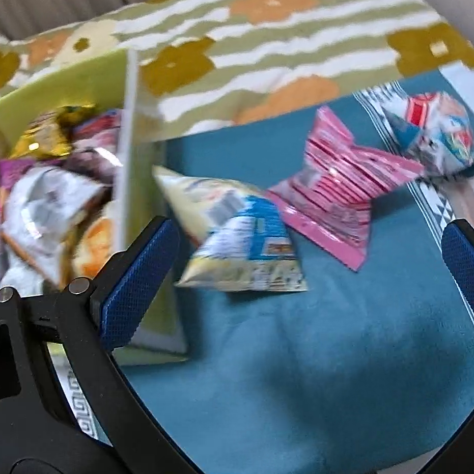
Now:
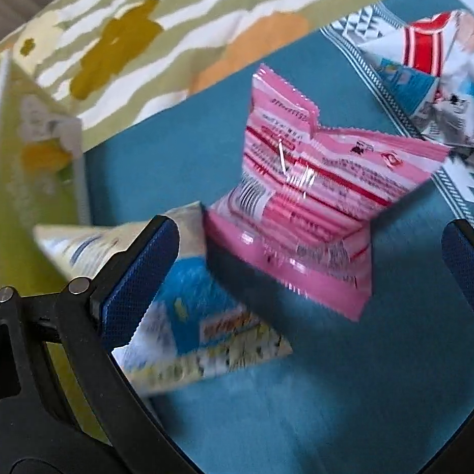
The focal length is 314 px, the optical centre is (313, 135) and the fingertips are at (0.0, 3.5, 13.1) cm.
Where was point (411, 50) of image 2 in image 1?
[409, 111]
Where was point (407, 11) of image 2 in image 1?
[413, 89]
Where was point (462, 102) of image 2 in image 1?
[435, 145]
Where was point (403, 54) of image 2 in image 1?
[404, 114]
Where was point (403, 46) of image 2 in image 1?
[405, 109]
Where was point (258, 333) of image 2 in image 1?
[292, 266]
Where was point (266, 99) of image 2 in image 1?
[324, 124]
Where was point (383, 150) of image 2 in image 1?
[386, 162]
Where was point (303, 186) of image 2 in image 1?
[341, 174]
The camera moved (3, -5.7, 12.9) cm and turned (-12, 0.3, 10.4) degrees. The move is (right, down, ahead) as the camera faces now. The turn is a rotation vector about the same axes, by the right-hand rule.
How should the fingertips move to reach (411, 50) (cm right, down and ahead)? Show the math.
In image 1: (409, 111)
Lens distortion: too large to triangulate
Depth by eye ≈ 17.7 cm
Right of the camera ≈ 5.9 cm
Down from the camera ≈ -5.1 cm
From the fingertips = (right, down, depth) - fingertips = (5.9, -5.1, 17.7) - (0.0, 3.5, 13.1) = (5.9, -8.6, 4.6) cm
Between the fingers? no
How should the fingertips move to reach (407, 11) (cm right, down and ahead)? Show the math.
In image 1: (413, 89)
Lens distortion: too large to triangulate
Depth by eye ≈ 29.6 cm
Right of the camera ≈ 9.7 cm
Down from the camera ≈ -12.7 cm
From the fingertips = (right, down, depth) - fingertips = (9.7, -12.7, 29.6) - (0.0, 3.5, 13.1) = (9.7, -16.2, 16.5) cm
Between the fingers? no
